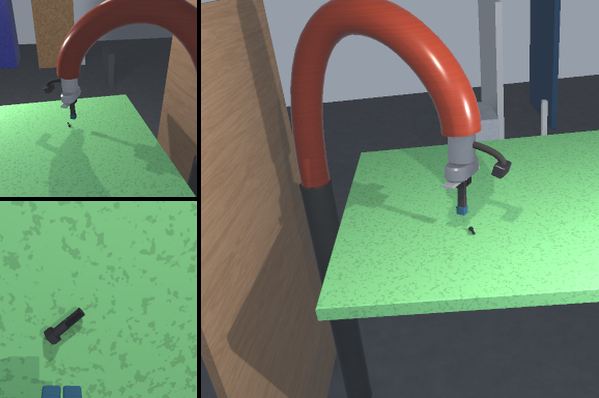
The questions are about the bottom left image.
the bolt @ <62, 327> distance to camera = 6 inches
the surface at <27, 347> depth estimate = 6 inches
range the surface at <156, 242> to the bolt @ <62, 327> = 3 inches
